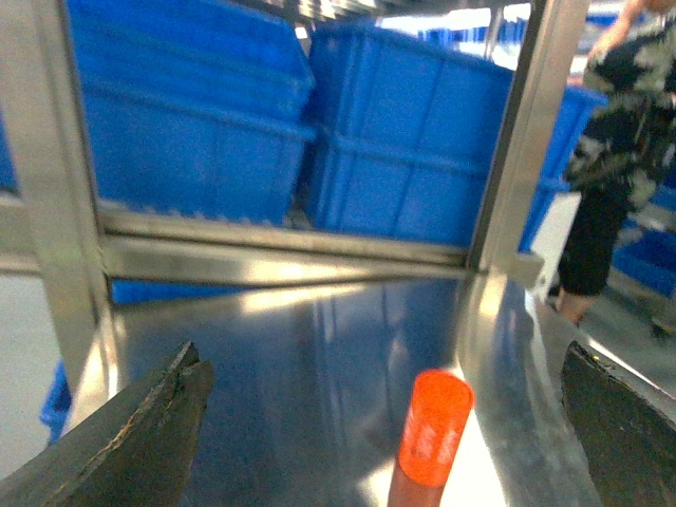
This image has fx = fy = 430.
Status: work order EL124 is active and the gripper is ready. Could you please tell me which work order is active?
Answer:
The active work order is EL124.
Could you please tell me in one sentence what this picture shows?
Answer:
A small orange cylinder stands upright between two dark gripper fingers, with metal posts and stacked blue containers in the background.
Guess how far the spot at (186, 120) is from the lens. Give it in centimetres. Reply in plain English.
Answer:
Looks like 60.9 centimetres.
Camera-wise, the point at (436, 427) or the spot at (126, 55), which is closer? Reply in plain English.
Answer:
The point at (436, 427) is nearer.
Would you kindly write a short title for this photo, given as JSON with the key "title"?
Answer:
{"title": "Orange Cylinder Between Gripper Fingers"}
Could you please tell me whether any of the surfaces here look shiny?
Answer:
Yes, some of the surfaces look shiny.
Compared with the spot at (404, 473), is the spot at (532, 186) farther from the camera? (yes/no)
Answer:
Yes
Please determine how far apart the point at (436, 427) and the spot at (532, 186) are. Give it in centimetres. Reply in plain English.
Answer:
Straight line: 49.5 centimetres.
